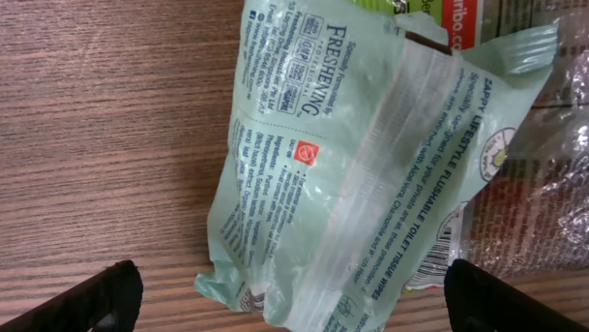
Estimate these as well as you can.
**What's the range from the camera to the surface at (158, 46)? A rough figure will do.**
4 in

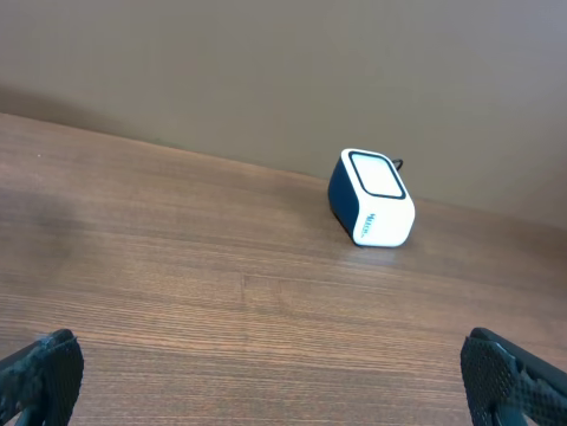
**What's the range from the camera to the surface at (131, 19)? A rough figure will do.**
20 in

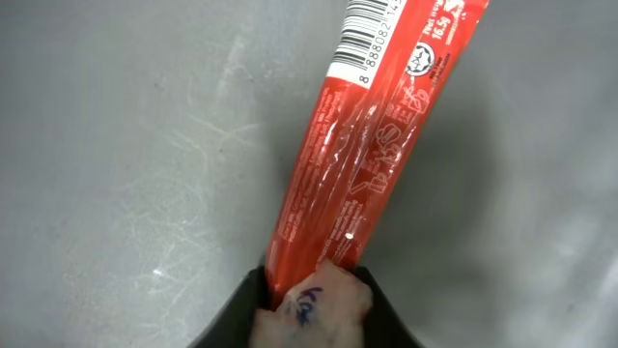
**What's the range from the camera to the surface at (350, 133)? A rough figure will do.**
3 in

